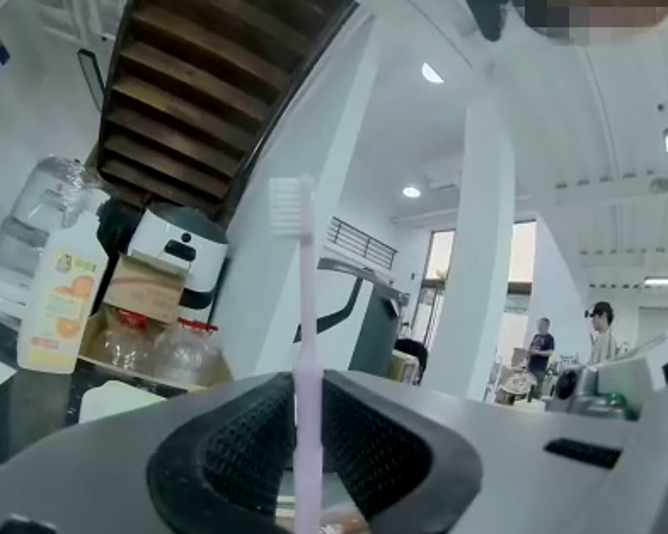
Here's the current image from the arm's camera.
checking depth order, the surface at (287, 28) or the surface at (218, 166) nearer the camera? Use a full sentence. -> From the camera's viewpoint, the closer of the surface at (287, 28) and the surface at (218, 166) is the surface at (287, 28).
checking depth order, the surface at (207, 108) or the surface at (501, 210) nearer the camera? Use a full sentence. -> From the camera's viewpoint, the closer of the surface at (207, 108) and the surface at (501, 210) is the surface at (501, 210).
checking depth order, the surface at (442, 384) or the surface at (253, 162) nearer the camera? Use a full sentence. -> From the camera's viewpoint, the closer of the surface at (442, 384) and the surface at (253, 162) is the surface at (442, 384).
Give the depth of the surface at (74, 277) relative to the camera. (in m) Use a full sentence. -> The surface at (74, 277) lies at roughly 0.28 m from the camera.
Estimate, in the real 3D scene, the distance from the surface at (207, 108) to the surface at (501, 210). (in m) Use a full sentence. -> The real-world distance between the surface at (207, 108) and the surface at (501, 210) is approximately 2.09 m.
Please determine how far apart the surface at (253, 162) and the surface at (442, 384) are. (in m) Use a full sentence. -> A straight line from the surface at (253, 162) to the surface at (442, 384) would be 2.04 m long.
